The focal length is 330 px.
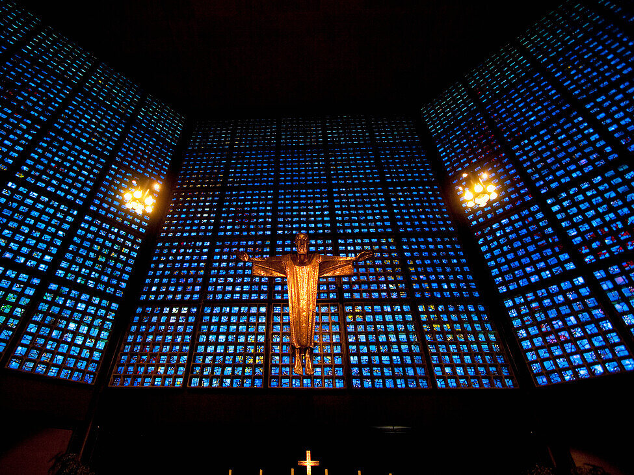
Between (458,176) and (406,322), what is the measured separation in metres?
5.72

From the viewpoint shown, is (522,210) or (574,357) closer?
(574,357)

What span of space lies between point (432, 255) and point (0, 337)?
35.7 feet

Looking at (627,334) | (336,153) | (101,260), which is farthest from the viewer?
(336,153)

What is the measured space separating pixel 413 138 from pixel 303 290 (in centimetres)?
958

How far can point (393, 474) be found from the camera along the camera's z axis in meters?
6.93

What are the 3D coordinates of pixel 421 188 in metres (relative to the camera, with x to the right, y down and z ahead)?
(3.71, -1.74, 11.89)

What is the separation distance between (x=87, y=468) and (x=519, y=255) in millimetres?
11035

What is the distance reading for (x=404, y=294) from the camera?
9.29 metres

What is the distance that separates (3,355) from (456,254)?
11467 millimetres

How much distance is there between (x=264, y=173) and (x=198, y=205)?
8.95 ft

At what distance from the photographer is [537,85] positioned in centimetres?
1090

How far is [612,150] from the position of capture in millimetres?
8425

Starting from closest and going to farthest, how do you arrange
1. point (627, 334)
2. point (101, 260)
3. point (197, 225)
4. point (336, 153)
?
point (627, 334) → point (101, 260) → point (197, 225) → point (336, 153)

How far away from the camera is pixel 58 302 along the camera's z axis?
7899 millimetres

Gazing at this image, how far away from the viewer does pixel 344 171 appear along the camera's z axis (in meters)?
12.7

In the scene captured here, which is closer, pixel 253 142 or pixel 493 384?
pixel 493 384

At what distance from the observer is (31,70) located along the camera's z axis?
32.2 ft

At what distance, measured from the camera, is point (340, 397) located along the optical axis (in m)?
7.52

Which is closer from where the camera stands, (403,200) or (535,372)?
(535,372)

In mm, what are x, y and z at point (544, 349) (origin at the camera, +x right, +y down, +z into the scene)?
(5197, 2571, 7755)

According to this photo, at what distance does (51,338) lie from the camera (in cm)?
749

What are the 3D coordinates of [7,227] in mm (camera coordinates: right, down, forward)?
(-7486, -254, 7737)
